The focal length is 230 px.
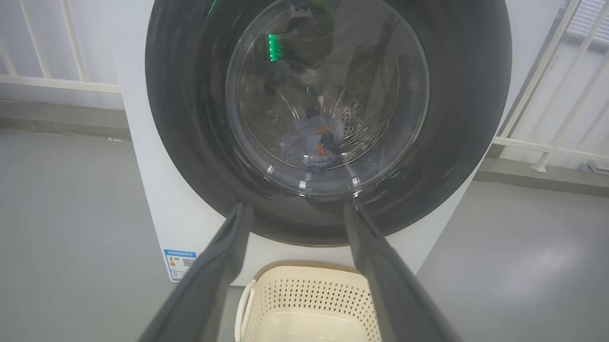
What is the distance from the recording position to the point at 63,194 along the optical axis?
76.7 centimetres

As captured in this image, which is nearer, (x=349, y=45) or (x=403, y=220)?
(x=349, y=45)

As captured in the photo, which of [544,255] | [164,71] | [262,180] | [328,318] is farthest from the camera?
[544,255]

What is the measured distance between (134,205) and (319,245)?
702 millimetres

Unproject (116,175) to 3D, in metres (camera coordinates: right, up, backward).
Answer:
(-0.769, 0.032, -0.903)

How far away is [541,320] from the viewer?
61.2cm

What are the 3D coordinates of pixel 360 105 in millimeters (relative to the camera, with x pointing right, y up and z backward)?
(82, 118, -349)

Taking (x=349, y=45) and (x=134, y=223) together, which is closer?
(x=349, y=45)

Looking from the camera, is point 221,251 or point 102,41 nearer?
point 221,251

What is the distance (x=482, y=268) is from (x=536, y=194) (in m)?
1.013

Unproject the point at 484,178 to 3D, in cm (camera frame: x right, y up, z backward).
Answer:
(109.0, 2.6, -138.8)

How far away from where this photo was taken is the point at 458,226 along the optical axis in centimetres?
95.4

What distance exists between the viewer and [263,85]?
333 millimetres

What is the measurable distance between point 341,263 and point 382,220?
177mm

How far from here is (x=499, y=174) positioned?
54.58 inches

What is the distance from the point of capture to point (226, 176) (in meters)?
0.374

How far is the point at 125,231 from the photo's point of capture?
68.5 cm

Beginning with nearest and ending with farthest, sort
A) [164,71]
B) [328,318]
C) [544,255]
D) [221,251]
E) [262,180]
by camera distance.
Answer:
[221,251], [164,71], [262,180], [328,318], [544,255]

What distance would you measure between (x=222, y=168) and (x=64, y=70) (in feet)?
4.037

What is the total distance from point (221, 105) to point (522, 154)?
6.770 feet

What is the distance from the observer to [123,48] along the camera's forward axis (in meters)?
0.292

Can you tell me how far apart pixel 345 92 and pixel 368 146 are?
9.8 cm

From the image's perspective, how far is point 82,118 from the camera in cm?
104.4
